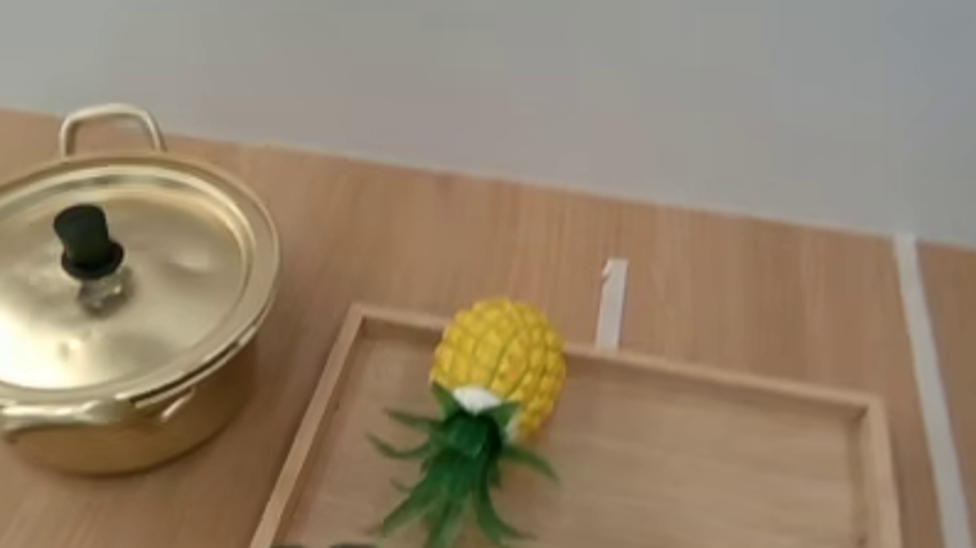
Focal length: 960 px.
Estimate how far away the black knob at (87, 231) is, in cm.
43.4
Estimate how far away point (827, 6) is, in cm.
47.3
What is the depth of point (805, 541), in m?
0.410
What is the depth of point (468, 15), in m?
0.522
